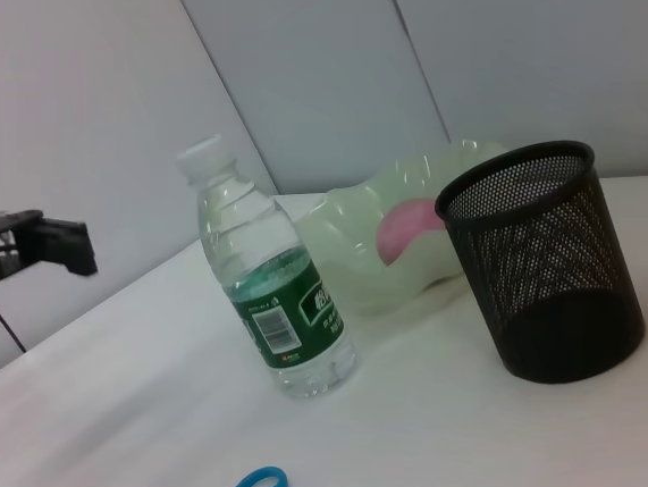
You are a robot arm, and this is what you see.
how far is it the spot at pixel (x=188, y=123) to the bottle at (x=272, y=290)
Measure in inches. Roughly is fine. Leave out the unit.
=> 23
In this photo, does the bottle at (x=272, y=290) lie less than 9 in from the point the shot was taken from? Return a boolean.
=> false
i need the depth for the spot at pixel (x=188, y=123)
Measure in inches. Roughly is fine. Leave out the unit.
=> 37
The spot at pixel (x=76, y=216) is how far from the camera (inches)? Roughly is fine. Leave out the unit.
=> 35
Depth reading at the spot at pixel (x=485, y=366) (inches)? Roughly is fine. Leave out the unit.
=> 16
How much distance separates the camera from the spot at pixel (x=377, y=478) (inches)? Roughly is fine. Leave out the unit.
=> 14
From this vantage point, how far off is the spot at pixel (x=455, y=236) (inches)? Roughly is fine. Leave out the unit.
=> 14
